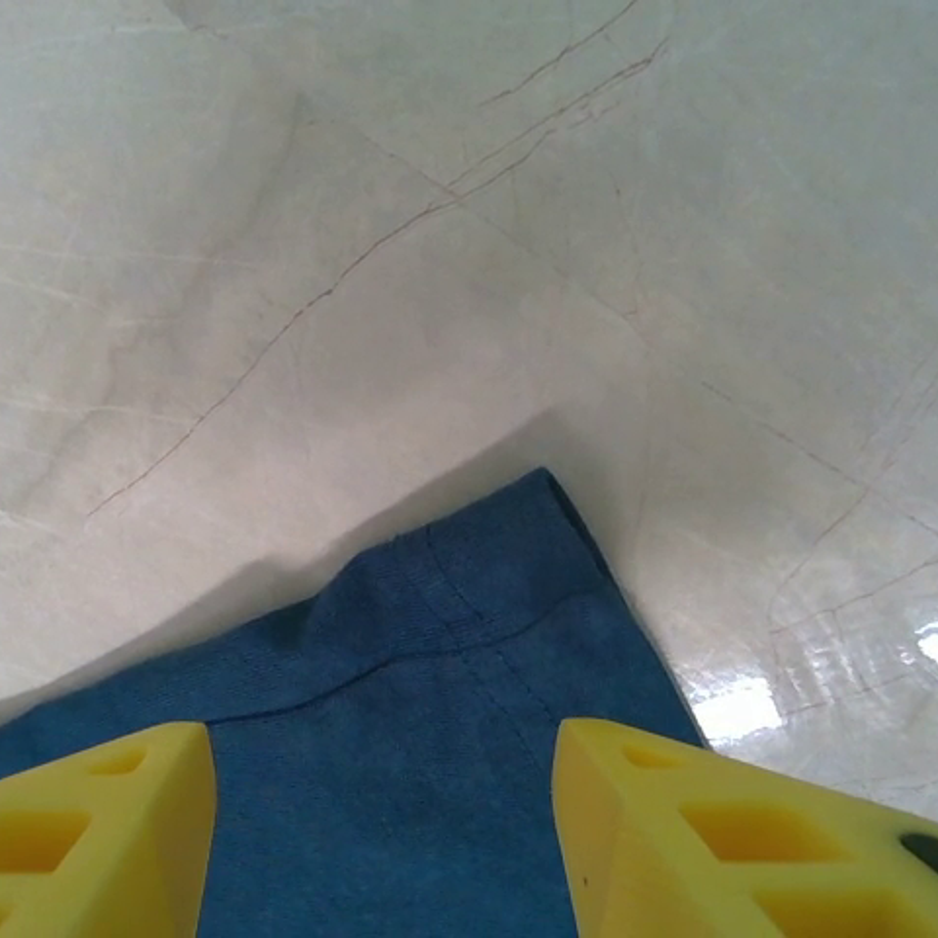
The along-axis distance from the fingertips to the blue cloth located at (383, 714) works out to 3.3 cm.
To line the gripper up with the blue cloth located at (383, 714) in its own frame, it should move 0.1 cm right and 2.4 cm down.
